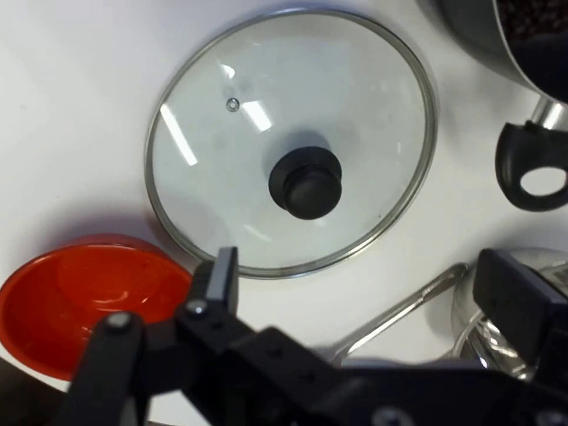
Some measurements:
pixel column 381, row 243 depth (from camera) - 461 millimeters
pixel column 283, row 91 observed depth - 332 millimeters
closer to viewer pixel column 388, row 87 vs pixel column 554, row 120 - pixel column 554, row 120
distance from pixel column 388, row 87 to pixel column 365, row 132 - 40 millimeters
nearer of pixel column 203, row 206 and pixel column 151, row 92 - pixel column 151, row 92
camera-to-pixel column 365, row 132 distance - 372 millimeters
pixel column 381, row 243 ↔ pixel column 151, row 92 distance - 276 millimeters
